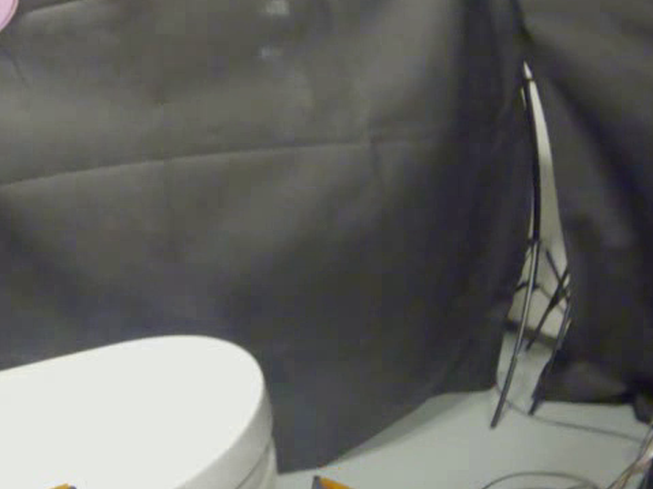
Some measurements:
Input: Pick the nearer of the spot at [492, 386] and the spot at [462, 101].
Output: The spot at [462, 101] is closer.
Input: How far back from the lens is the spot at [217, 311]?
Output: It's 73.9 centimeters away.
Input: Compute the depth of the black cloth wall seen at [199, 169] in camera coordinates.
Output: It's roughly 70.7 centimeters from the lens.
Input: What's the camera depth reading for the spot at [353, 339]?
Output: Approximately 82.9 centimeters.
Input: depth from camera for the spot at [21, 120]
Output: That's 61.2 centimeters.
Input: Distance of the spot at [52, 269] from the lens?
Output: It's roughly 65.3 centimeters from the lens.
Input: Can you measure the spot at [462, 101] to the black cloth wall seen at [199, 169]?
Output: Best guess: 52.2 centimeters.
